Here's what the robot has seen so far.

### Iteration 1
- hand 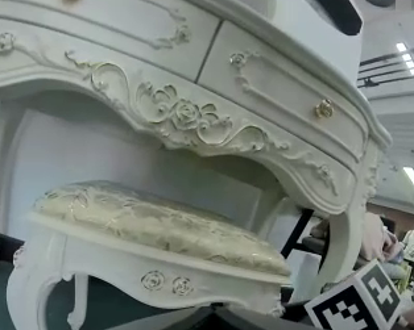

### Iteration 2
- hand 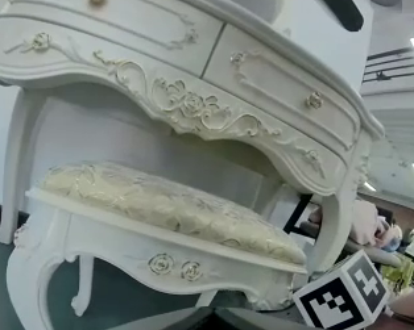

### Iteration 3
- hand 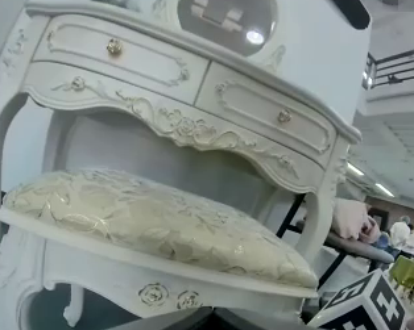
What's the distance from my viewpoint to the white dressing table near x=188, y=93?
roughly 457 millimetres
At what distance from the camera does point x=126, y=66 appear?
roughly 416 millimetres
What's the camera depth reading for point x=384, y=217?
roughly 742 millimetres
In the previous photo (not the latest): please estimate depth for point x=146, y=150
roughly 705 millimetres
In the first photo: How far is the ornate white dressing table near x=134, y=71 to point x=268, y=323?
roughly 286 millimetres
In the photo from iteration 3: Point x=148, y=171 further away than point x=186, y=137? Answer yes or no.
yes
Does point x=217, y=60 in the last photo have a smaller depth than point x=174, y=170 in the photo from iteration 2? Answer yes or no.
yes
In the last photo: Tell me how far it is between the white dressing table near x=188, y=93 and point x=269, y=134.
roughly 213 millimetres
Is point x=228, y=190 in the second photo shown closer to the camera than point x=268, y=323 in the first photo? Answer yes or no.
no
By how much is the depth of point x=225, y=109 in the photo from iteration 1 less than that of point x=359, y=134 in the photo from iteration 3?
241 millimetres
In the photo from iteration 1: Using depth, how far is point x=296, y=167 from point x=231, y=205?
roughly 458 millimetres
